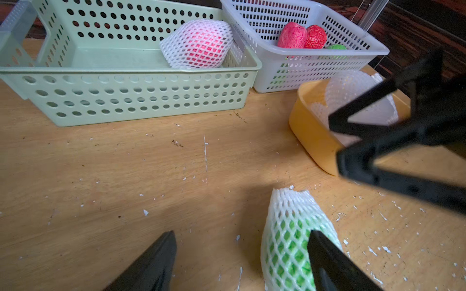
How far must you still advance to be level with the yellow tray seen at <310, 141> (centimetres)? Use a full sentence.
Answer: The fingertips would come level with the yellow tray seen at <310, 141> after a forward move of 17.6 cm.
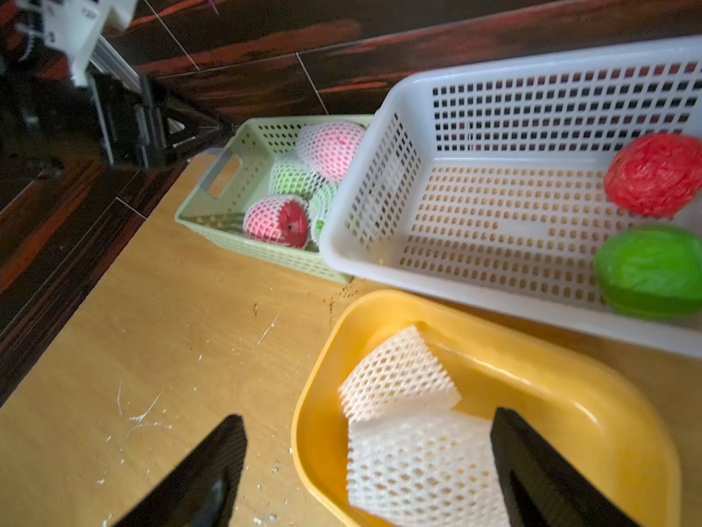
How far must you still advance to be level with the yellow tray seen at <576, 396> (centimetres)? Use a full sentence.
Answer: The fingertips would come level with the yellow tray seen at <576, 396> after a forward move of 10.9 cm.
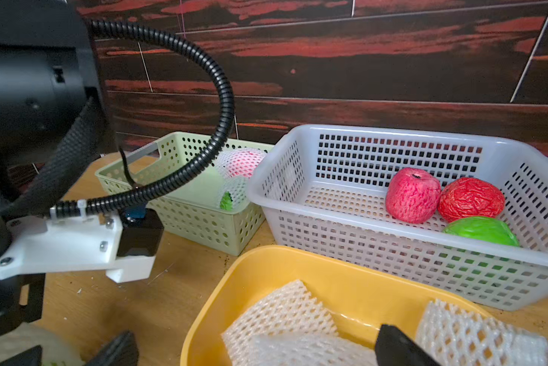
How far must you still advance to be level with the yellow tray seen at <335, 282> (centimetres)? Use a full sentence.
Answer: The fingertips would come level with the yellow tray seen at <335, 282> after a forward move of 15.0 cm.
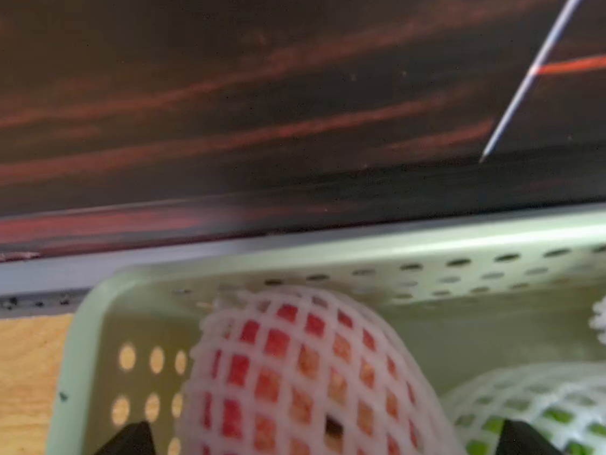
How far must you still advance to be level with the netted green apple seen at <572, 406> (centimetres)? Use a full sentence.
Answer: The fingertips would come level with the netted green apple seen at <572, 406> after a forward move of 1.3 cm.
